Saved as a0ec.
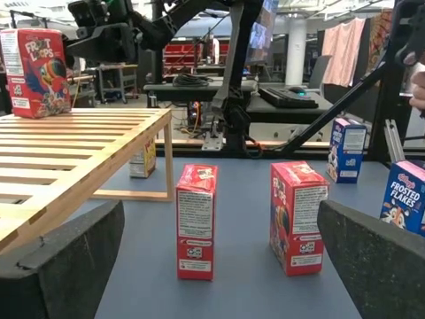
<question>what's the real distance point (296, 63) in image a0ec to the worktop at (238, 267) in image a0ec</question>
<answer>around 525.1 centimetres</answer>
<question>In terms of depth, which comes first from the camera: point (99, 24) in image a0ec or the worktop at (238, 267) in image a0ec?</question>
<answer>the worktop at (238, 267) in image a0ec</answer>
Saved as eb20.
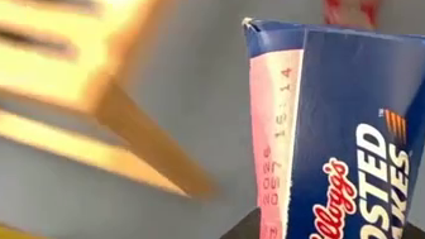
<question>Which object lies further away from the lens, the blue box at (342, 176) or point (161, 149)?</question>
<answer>point (161, 149)</answer>
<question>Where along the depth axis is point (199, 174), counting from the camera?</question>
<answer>around 31.1 centimetres</answer>
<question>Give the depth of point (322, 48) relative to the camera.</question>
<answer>around 7.3 centimetres</answer>
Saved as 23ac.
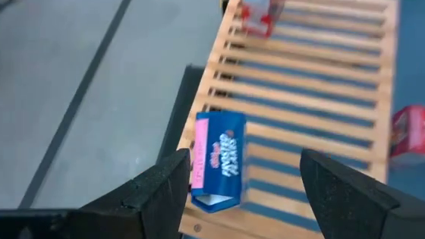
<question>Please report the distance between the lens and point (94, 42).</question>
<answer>around 182.8 centimetres</answer>
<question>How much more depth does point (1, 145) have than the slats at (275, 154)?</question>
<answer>around 137.0 centimetres</answer>
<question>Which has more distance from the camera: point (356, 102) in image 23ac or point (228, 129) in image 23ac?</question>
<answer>point (356, 102) in image 23ac</answer>
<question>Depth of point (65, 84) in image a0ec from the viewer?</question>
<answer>around 44.5 centimetres</answer>
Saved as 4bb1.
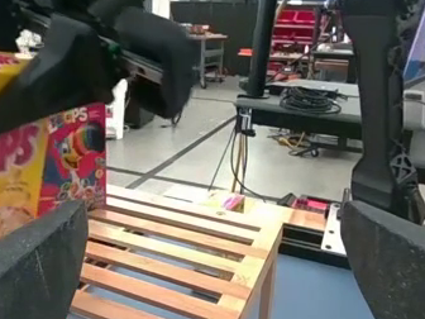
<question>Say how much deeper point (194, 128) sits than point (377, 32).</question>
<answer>around 405.8 centimetres</answer>
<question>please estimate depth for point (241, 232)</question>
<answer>around 35.5 centimetres</answer>
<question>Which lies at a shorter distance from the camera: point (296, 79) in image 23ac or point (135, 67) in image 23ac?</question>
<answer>point (296, 79) in image 23ac</answer>
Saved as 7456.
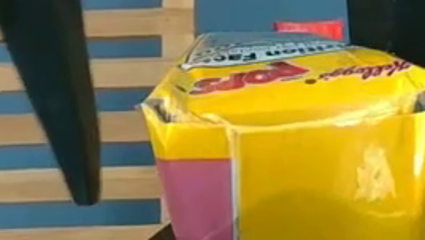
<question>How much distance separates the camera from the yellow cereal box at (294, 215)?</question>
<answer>around 6.6 centimetres</answer>
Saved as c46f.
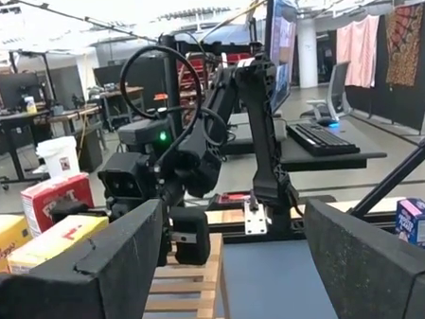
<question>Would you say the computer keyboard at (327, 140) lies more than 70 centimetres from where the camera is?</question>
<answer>yes</answer>
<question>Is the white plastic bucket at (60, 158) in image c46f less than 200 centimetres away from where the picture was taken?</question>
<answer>no</answer>
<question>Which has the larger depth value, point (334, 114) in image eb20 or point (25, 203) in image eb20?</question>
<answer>point (25, 203) in image eb20</answer>
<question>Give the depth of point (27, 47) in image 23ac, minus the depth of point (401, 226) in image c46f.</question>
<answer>133.7 centimetres</answer>
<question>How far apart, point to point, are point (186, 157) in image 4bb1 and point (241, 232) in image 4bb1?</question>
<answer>around 325.2 centimetres</answer>
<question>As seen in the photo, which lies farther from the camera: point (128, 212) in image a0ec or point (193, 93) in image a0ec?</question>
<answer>point (193, 93) in image a0ec</answer>
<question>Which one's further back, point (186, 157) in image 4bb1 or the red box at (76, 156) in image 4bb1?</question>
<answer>point (186, 157) in image 4bb1</answer>
